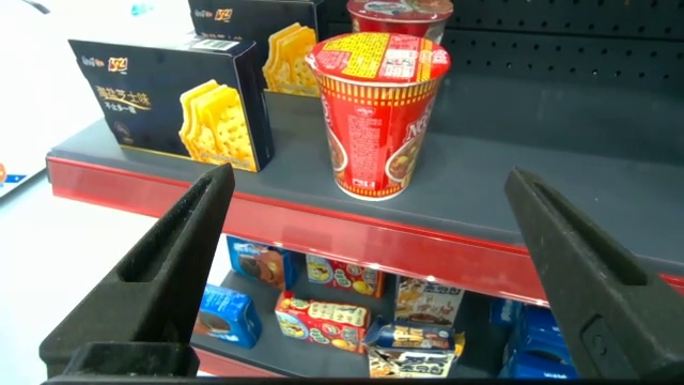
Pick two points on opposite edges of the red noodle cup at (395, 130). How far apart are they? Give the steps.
Real size ≈ 11.5 cm
Endpoints: (371, 32), (409, 184)
Size in pixels = √((409 - 371)² + (184 - 32)²) = 157 px
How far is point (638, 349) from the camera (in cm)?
6.6
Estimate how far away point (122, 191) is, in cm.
31.0
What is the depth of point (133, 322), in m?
0.067
